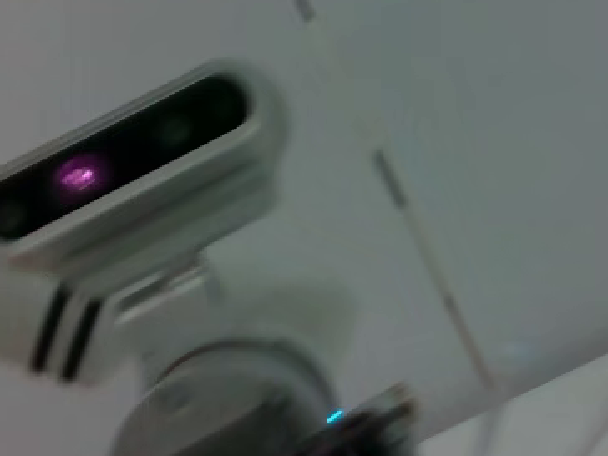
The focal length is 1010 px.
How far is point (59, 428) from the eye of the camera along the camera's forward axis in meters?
0.731

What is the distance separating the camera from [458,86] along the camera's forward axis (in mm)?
683

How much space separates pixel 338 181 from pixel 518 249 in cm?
13.8

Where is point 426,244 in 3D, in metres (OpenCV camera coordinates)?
(0.086, 0.012, 0.708)

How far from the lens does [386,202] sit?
701 mm

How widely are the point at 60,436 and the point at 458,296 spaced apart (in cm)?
29.4

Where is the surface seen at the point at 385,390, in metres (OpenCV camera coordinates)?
(0.058, 0.117, 0.729)

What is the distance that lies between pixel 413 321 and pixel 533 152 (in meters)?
0.147

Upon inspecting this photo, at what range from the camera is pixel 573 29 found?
0.675m

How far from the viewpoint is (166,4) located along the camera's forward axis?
66.4cm

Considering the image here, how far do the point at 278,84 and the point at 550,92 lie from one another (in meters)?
0.187

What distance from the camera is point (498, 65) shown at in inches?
26.77

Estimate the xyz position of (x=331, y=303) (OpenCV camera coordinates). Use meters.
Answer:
(0.019, 0.053, 0.717)

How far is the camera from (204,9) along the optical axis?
665mm

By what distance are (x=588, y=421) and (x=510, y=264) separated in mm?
127

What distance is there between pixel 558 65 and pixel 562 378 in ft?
0.733

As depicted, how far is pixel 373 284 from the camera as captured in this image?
71.4 centimetres

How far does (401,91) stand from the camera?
0.682m
